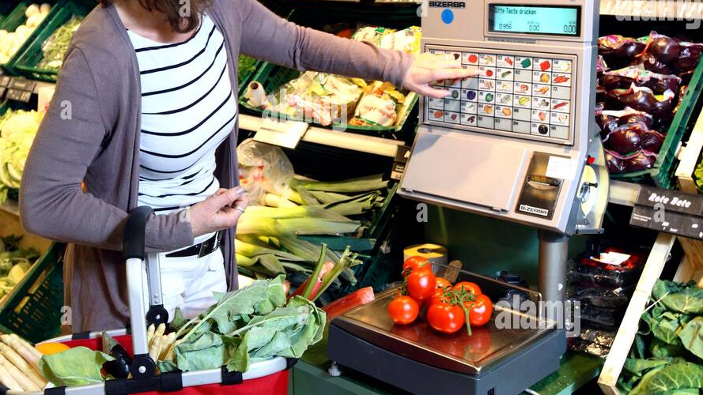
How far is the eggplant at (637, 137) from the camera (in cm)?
230.1
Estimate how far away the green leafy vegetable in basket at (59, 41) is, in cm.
454.3
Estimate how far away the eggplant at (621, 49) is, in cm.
255.9
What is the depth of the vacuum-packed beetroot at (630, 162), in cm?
228.5
